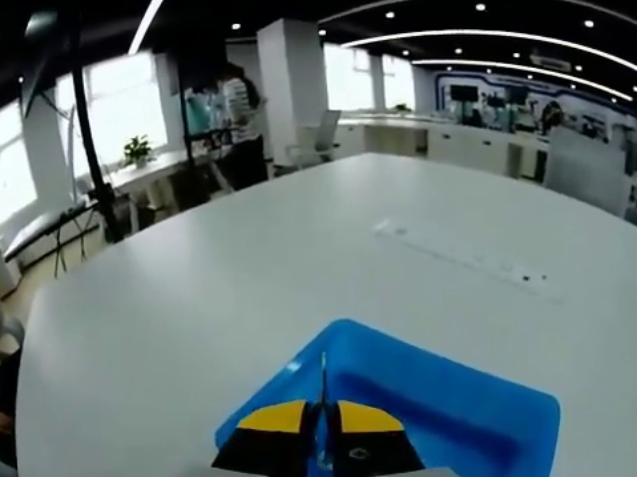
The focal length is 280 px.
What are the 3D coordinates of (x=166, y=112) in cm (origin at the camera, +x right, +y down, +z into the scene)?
(-216.2, -187.5, 335.1)

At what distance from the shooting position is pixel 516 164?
84.44 inches

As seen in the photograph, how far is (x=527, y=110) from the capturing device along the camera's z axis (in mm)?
3313

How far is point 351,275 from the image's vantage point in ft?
1.080

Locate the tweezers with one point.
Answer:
(322, 384)

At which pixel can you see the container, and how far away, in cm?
(462, 424), 14.1 cm

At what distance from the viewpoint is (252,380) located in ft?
0.673

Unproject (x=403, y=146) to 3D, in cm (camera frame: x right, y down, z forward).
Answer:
(105.7, -116.6, 329.3)

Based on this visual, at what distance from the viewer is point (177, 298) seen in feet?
1.045

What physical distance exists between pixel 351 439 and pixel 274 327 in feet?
0.676

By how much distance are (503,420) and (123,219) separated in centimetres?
209.0

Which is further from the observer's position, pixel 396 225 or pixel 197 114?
pixel 197 114

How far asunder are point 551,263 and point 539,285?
7.4 centimetres

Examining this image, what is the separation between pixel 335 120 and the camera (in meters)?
1.994

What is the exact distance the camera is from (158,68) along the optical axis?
118.22 inches

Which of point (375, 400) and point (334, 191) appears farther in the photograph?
point (334, 191)

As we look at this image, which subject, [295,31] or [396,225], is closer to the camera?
[396,225]

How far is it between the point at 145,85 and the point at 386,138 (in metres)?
3.330

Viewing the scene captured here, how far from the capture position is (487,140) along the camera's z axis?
6.220 feet
